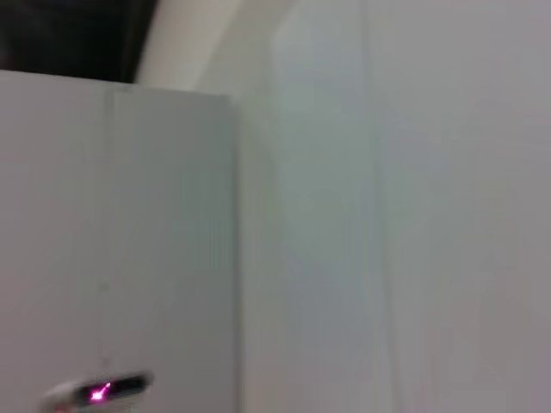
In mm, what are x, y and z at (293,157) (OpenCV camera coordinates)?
(24, -106, 1070)

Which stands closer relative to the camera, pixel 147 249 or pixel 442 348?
pixel 442 348

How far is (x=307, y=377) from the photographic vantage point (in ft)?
3.305

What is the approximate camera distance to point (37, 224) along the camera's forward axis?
129.7 cm

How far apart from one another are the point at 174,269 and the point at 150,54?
1.578 metres

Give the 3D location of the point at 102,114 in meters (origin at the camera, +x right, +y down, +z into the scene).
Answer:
(-0.471, -0.247, 1.383)

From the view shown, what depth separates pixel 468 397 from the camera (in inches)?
25.30

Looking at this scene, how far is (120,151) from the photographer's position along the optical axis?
1.381 metres

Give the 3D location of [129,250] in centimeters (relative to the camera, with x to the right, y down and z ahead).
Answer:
(-39.2, 11.0, 135.1)

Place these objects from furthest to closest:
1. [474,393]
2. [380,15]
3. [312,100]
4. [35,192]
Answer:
[35,192]
[312,100]
[380,15]
[474,393]

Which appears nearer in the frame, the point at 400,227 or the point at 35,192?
the point at 400,227

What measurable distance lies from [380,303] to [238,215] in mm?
691

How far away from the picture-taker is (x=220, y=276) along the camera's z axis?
140.3 cm

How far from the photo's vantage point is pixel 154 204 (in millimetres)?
1386

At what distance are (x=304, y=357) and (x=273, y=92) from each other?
22.93 inches

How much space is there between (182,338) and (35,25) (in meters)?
2.393

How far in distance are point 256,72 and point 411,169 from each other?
68.9 centimetres

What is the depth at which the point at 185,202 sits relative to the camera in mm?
1408

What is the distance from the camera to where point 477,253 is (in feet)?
2.067

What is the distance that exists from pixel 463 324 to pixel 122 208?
0.966 m

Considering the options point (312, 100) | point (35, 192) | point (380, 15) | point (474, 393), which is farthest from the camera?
point (35, 192)

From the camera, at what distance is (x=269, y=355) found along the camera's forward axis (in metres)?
1.193

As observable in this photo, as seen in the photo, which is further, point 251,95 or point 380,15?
point 251,95
